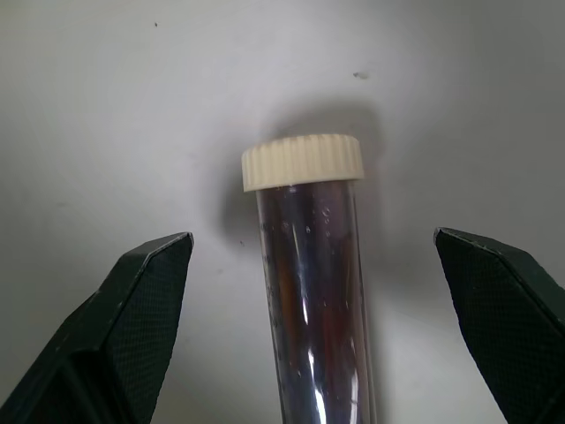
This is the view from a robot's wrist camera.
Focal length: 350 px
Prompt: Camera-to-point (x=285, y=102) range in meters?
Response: 0.114 m

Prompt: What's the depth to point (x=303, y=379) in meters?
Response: 0.093 m

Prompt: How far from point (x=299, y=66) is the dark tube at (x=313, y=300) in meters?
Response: 0.074 m

